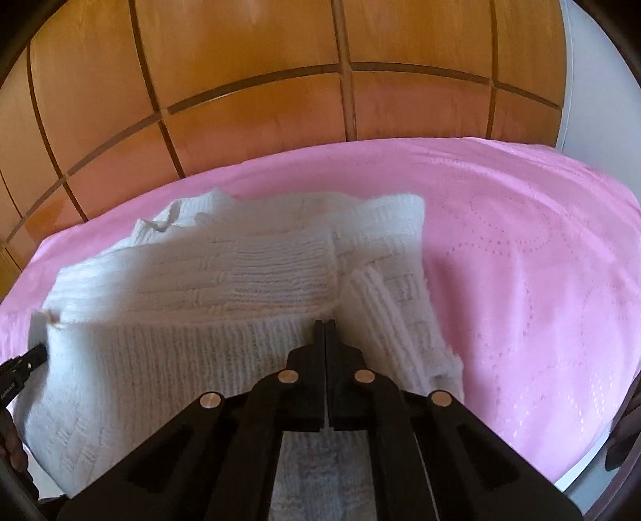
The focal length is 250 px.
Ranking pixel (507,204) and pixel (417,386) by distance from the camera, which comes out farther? Pixel (507,204)
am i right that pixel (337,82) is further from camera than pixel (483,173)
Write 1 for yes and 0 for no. 1
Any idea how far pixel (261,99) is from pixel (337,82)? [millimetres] 147 mm
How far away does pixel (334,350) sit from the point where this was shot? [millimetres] 96 mm
